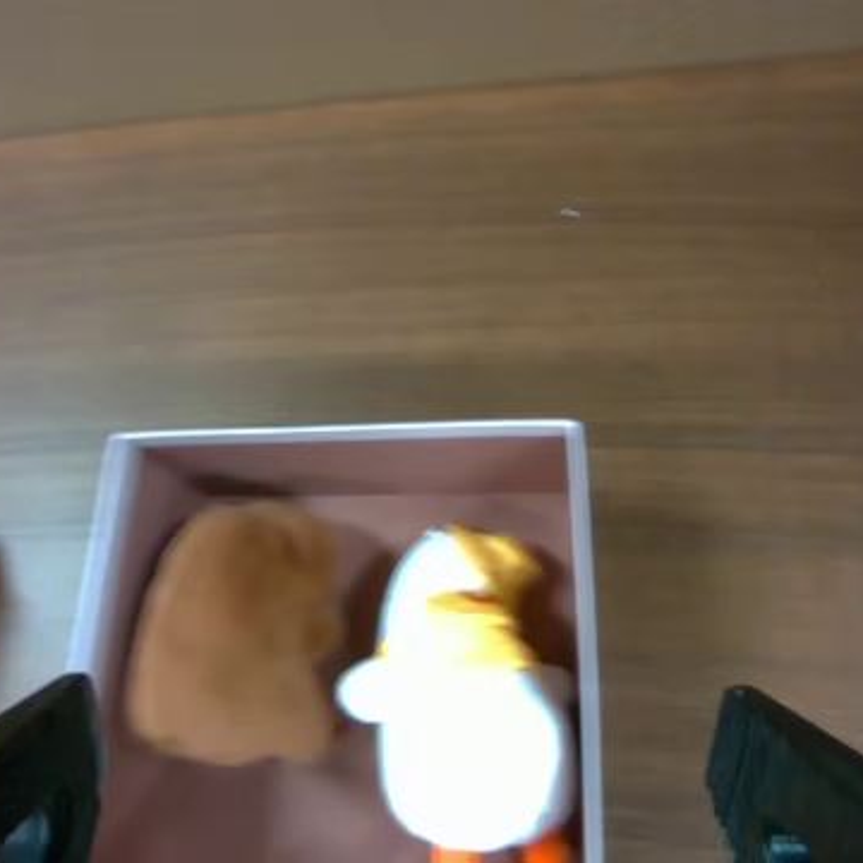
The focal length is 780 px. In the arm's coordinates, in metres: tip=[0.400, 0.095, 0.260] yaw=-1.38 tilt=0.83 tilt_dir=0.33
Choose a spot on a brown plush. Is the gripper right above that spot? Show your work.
Brown plush: pixel (238, 631)
Going straight down, the gripper lands at: (506, 736)
Gap right in the image ≈ -0.101 m
Gap up in the image ≈ 0.038 m
Image right, in the arm's axes = (cos(yaw), sin(yaw)) = (cos(-1.38), sin(-1.38)) = (0.190, -0.982)
Image up, in the arm's axes = (-sin(yaw), cos(yaw)) = (0.982, 0.190)
Move = gap right × image right + gap up × image up = -0.101 × (0.190, -0.982) + 0.038 × (0.982, 0.190) = (0.018, 0.106) m
Goal = tip + move = (0.400, 0.095) + (0.018, 0.106) = (0.418, 0.201) m
Distance to move = √(0.018² + 0.106²) = 0.108 m
Lined up (within 0.02 m)? 0.108 ≥ 0.02, so no
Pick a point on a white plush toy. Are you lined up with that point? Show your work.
White plush toy: pixel (456, 691)
Going straight down, the gripper lands at: (506, 736)
Gap right in the image ≈ -0.018 m
Gap up in the image ≈ 0.016 m
Image right, in the arm's axes = (cos(yaw), sin(yaw)) = (cos(-1.38), sin(-1.38)) = (0.190, -0.982)
Image up, in the arm's axes = (-sin(yaw), cos(yaw)) = (0.982, 0.190)
Move = gap right × image right + gap up × image up = -0.018 × (0.190, -0.982) + 0.016 × (0.982, 0.190) = (0.012, 0.021) m
Goal = tip + move = (0.400, 0.095) + (0.012, 0.021) = (0.412, 0.116) m
Distance to move = √(0.012² + 0.021²) = 0.024 m
Lined up (within 0.02 m)? 0.024 ≥ 0.02, so no
